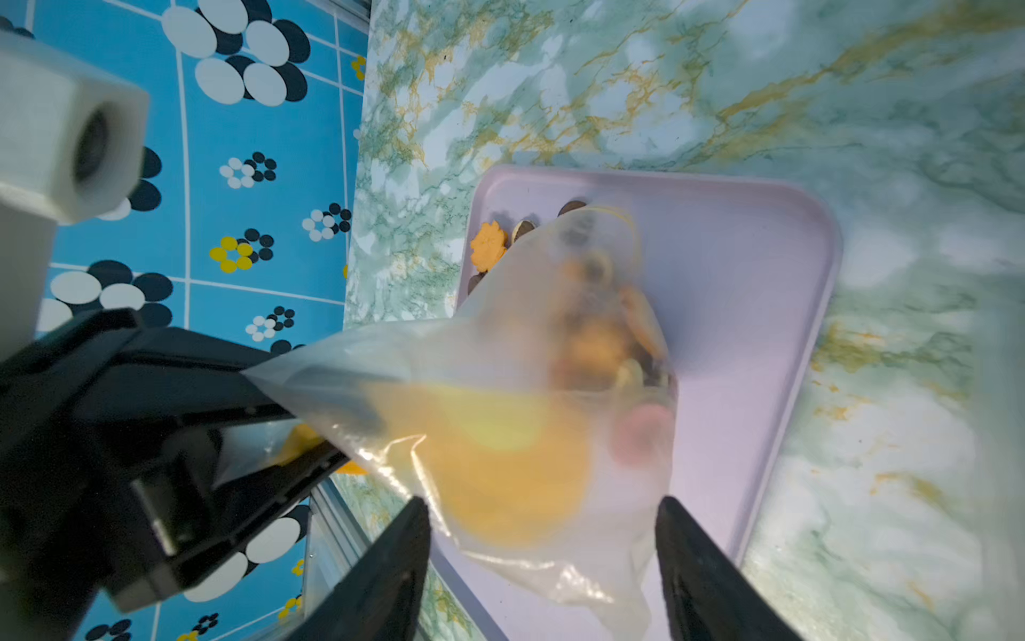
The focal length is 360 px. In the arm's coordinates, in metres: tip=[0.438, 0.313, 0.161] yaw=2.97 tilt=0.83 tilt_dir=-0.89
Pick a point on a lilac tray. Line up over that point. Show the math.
Lilac tray: at (738, 239)
Going straight down, the gripper lands at: (696, 418)
Gap right in the picture ≈ 0.023 m
Gap up in the picture ≈ 0.093 m
Picture right, in the arm's axes = (cos(yaw), sin(yaw)) = (cos(2.97), sin(2.97)) = (-0.985, 0.171)
Picture up, in the arm's axes = (-sin(yaw), cos(yaw)) = (-0.171, -0.985)
Move = gap right · picture right + gap up · picture up = 0.023 · (-0.985, 0.171) + 0.093 · (-0.171, -0.985) = (-0.039, -0.088) m
Goal = tip + move = (0.438, 0.313) + (-0.039, -0.088) = (0.399, 0.225) m
Distance to move = √((-0.039)² + (-0.088)²) = 0.096 m
Lined up before the move (within 0.02 m)? 0.096 ≥ 0.02, so no
